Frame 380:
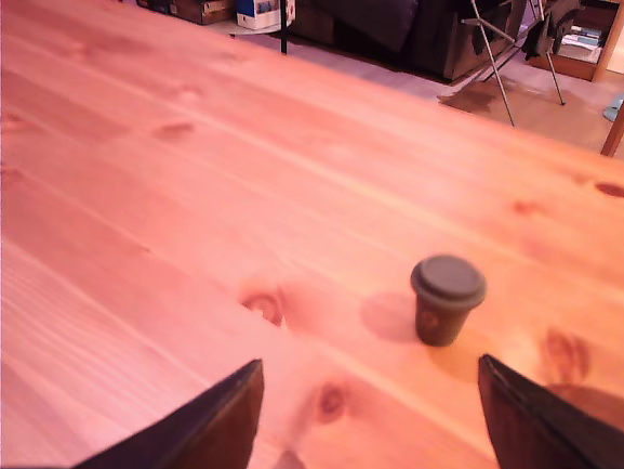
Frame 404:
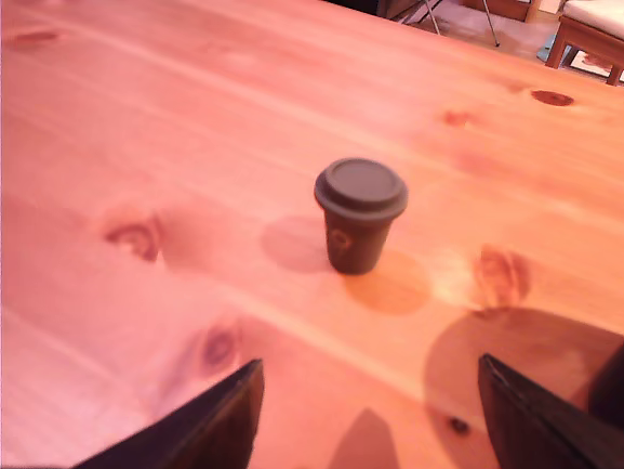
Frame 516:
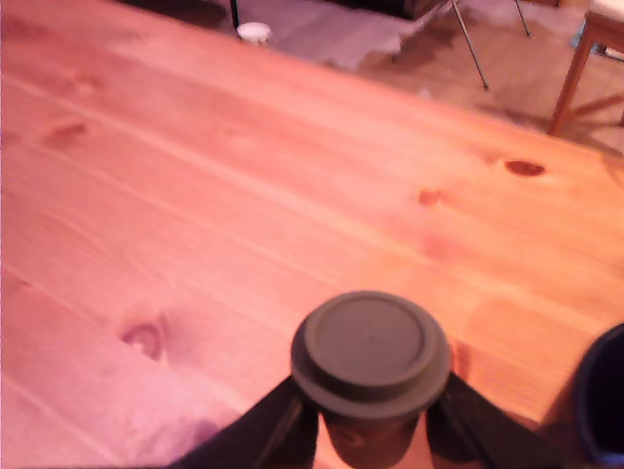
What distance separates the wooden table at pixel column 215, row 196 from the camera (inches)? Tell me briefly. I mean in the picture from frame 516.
Its depth is about 14 inches.
